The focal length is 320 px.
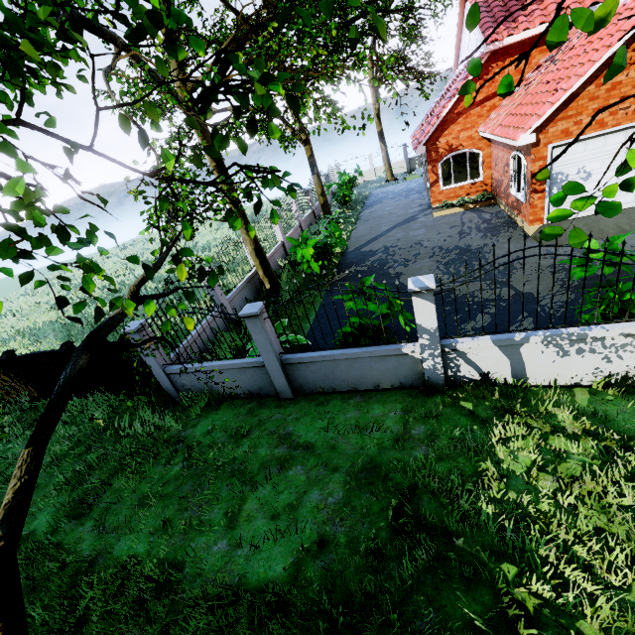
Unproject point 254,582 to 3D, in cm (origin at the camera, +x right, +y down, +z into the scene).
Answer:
(-84, 355, 425)

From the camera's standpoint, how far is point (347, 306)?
8.15m

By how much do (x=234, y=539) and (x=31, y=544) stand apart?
13.5 feet

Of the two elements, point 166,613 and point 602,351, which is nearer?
point 166,613

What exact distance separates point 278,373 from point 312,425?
1.38m

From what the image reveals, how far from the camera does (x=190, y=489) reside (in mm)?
5840

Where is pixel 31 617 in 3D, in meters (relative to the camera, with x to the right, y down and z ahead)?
(-4.23, 4.43, 4.69)

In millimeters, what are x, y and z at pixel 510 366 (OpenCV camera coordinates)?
(3519, 895, 5789)

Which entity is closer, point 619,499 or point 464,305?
point 619,499

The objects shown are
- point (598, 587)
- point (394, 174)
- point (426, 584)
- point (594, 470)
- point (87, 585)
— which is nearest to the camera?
point (598, 587)

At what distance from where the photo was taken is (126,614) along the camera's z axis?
434cm

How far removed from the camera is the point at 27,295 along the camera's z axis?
2992 centimetres

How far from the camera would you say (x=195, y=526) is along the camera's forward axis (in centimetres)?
519

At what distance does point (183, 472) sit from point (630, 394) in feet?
26.1

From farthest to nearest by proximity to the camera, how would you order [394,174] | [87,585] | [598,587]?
1. [394,174]
2. [87,585]
3. [598,587]

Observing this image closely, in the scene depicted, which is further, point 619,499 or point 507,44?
point 507,44

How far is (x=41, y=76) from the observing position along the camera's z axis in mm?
1943

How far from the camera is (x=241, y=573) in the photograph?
4.39m

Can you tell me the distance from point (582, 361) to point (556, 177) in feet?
26.5

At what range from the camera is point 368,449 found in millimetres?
5465

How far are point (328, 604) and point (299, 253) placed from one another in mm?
10296

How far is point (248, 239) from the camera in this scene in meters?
11.8

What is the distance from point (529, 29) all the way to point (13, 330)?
3019 cm
